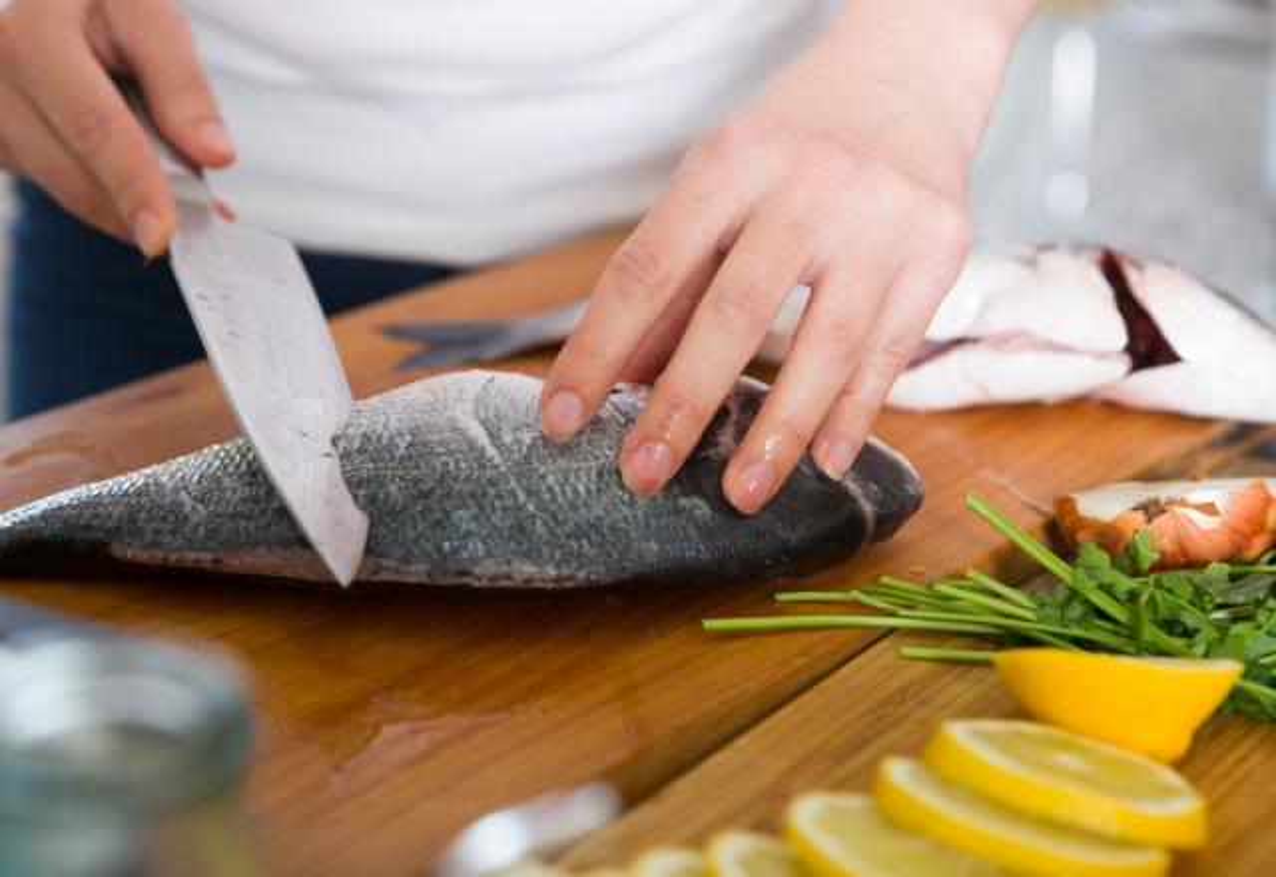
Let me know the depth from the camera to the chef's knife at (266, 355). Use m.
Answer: 0.754
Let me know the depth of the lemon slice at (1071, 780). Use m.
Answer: 0.615
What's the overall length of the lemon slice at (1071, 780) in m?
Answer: 0.068
